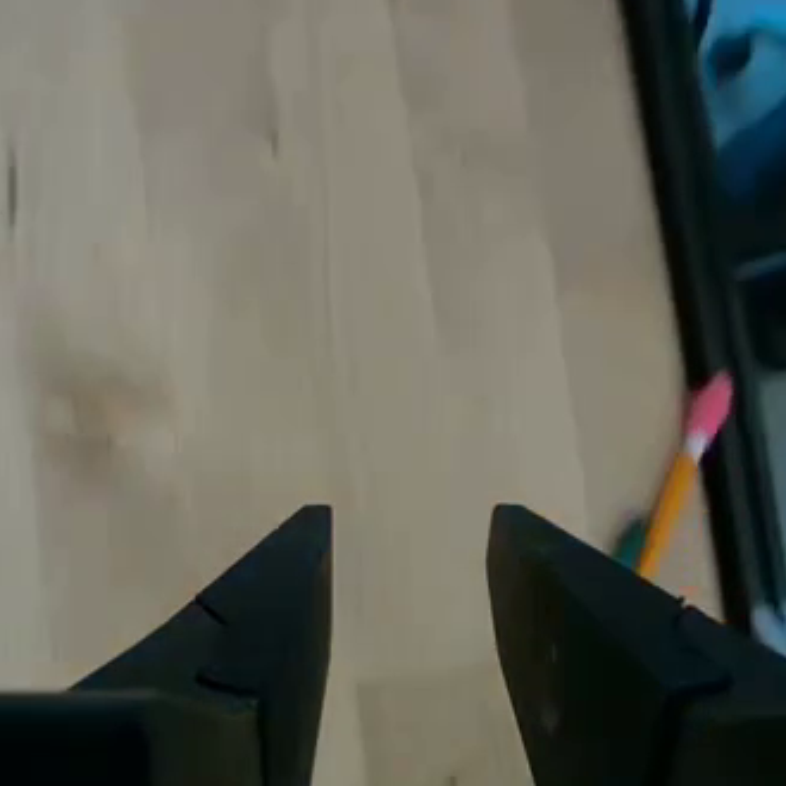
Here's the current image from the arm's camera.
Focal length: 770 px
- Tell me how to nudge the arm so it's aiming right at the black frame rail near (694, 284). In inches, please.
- 4.9 inches right / 0.0 inches up
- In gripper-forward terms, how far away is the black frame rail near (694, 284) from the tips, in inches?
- 7.8 inches
